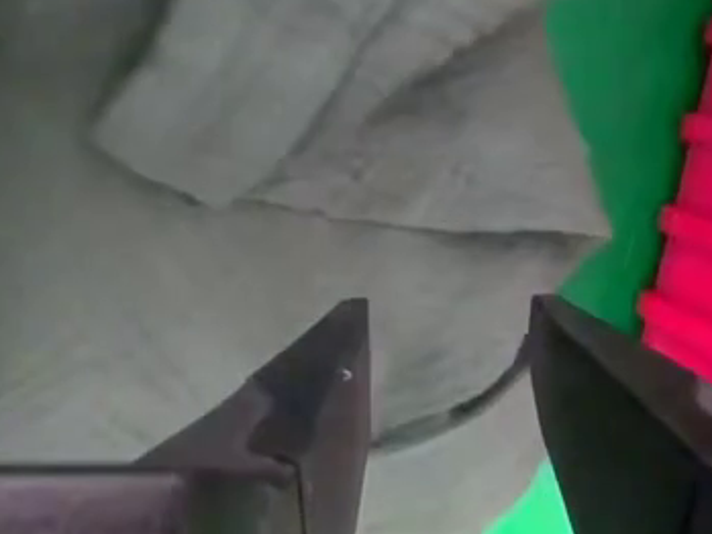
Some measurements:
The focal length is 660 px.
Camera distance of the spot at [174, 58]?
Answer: about 5.1 inches
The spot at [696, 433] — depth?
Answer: about 2.4 inches
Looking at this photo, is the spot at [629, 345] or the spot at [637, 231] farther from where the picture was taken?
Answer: the spot at [637, 231]
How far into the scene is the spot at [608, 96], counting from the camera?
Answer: about 6.9 inches
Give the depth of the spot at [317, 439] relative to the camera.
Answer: about 2.5 inches
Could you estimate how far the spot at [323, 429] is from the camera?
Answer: about 2.6 inches
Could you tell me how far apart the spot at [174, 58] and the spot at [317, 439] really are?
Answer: about 3.7 inches
